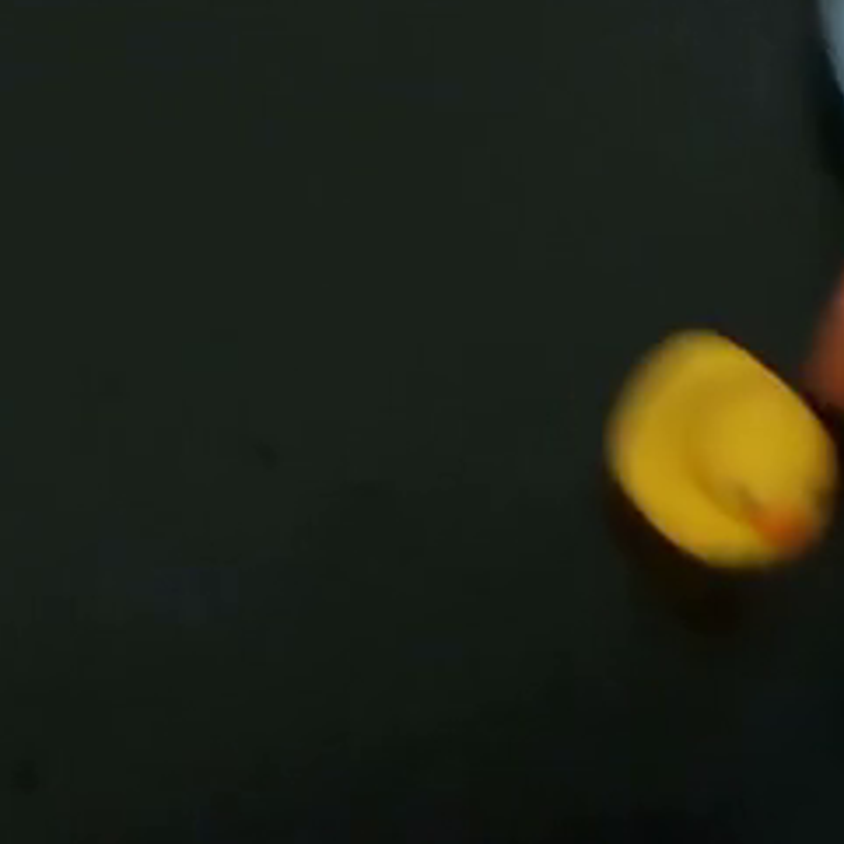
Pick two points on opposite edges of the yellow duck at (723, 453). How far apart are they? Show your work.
Actual size: about 4.6 cm
Edges: (652, 526), (788, 389)
Apparent size = sqrt((788 - 652)^2 + (526 - 389)^2) = 193 px
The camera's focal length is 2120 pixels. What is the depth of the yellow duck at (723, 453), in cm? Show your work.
Depth = focal length * actual size / apparent size = 2120 * 4.6 / 193 = 50.5 cm
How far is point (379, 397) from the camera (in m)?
0.52
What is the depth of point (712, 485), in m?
0.48
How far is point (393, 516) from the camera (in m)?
0.50
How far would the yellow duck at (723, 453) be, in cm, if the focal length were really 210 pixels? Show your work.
Depth = focal length * actual size / apparent size = 210 * 4.6 / 193 = 5.0 cm
